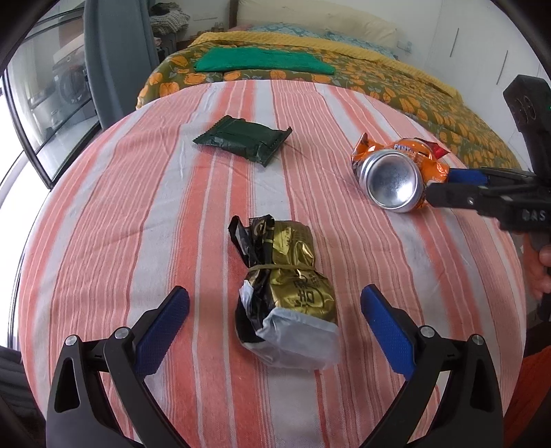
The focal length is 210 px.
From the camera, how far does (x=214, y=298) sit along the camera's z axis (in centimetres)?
11.4

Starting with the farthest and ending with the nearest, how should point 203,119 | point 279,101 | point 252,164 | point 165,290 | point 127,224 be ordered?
1. point 279,101
2. point 203,119
3. point 252,164
4. point 127,224
5. point 165,290

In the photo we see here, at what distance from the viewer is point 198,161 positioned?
0.18m

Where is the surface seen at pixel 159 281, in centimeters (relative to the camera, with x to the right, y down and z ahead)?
(-7.2, 3.1, 11.5)

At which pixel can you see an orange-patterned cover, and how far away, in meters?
[379, 86], 0.392 meters

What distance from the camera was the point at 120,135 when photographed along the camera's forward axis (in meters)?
0.20

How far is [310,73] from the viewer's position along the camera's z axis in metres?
0.38

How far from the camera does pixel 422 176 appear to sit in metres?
0.14

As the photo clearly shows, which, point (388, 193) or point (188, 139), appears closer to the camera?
point (388, 193)

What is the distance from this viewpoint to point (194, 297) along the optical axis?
0.11 metres

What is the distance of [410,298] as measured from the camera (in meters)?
0.12

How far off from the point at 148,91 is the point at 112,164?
0.28m

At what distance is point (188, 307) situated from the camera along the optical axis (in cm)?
10.7

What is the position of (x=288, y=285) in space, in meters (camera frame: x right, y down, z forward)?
(0.006, 0.025, 0.095)

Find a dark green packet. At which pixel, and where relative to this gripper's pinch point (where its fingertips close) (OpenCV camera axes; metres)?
(241, 140), offset (-0.030, -0.118, 0.048)

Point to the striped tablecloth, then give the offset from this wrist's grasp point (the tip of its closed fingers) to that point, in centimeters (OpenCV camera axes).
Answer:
[138, 207], offset (-11.1, -5.4, 1.5)

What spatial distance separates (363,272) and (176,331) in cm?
11.9

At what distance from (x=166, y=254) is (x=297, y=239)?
0.279 feet

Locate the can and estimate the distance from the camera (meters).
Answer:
(393, 183), 0.149 meters

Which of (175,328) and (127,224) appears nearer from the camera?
(175,328)

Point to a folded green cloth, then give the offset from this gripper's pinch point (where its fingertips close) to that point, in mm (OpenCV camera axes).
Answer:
(262, 60), offset (-32, -460, 271)

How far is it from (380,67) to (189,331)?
119.1 centimetres
